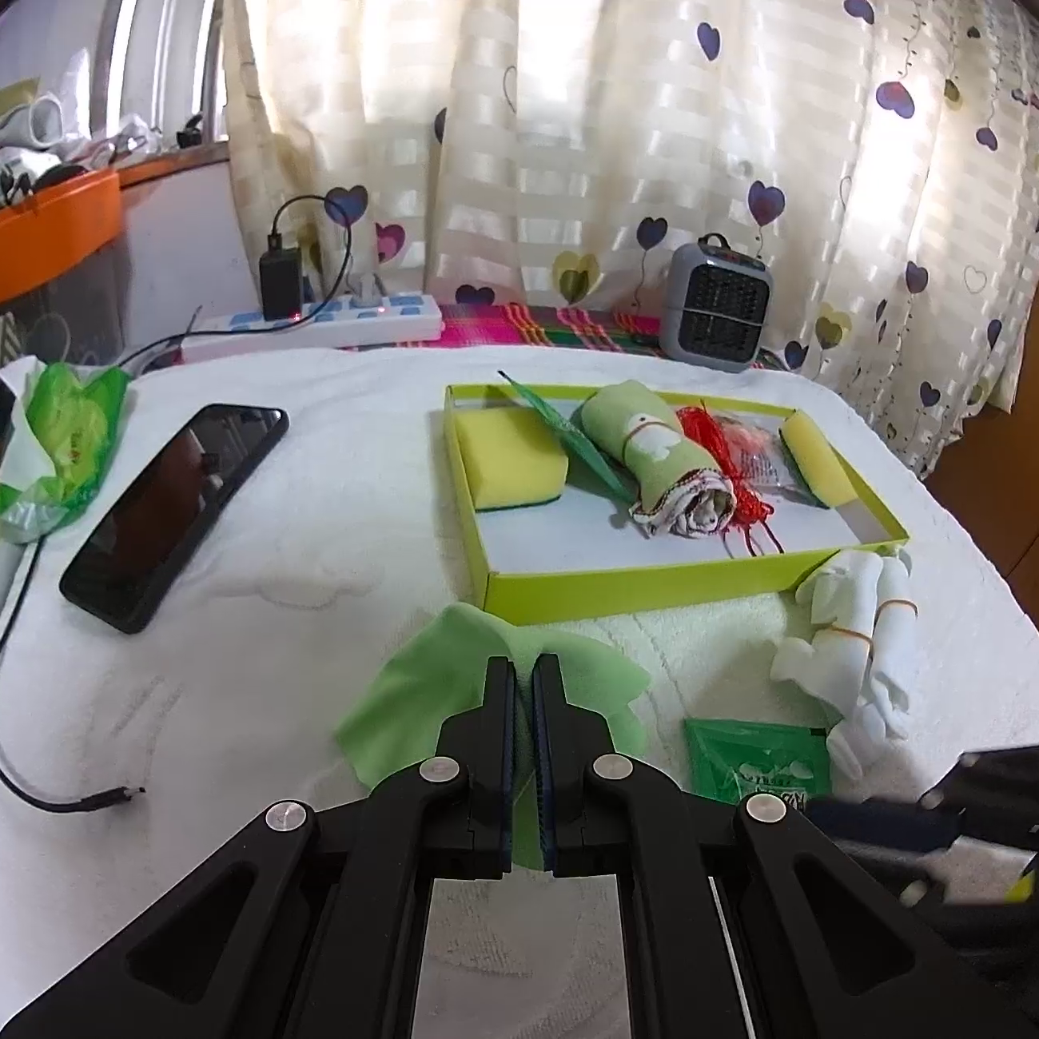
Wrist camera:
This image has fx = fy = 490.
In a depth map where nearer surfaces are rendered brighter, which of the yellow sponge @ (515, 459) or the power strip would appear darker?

The power strip.

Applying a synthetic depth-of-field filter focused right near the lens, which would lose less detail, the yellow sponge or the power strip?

The yellow sponge.

